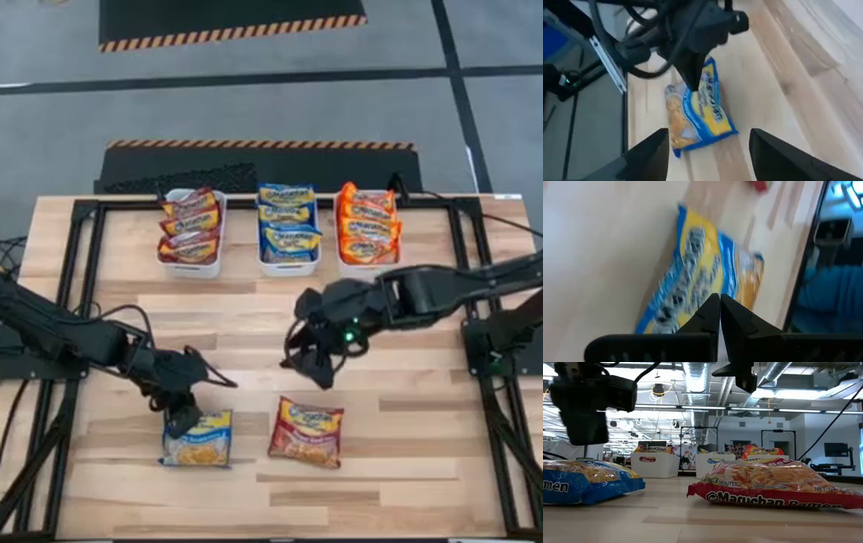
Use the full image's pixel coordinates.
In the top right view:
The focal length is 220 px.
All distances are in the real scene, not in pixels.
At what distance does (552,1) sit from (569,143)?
193.8 cm

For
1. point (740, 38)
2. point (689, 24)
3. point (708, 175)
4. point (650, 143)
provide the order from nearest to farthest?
point (650, 143), point (689, 24), point (708, 175), point (740, 38)

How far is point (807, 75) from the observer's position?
13.19 inches

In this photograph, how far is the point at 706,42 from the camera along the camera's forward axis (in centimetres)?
24.4

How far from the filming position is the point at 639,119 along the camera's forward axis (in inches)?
18.49

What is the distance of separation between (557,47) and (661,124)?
89.60 inches

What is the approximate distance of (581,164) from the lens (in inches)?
68.62

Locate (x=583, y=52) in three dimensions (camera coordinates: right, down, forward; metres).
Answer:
(-1.472, -0.470, 2.612)

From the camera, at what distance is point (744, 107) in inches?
14.19

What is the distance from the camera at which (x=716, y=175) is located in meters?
0.329

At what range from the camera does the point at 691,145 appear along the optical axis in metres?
0.357

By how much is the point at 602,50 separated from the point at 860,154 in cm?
53.3

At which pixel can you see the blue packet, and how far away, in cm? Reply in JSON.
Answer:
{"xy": [697, 115], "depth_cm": 35.7}

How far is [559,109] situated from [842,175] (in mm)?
2868

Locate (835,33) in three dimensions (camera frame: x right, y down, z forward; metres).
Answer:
(0.200, -0.085, 0.345)

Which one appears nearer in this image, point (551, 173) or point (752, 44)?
point (752, 44)

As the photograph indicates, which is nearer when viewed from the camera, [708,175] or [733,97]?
[708,175]

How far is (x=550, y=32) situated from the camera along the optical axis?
203.2 centimetres
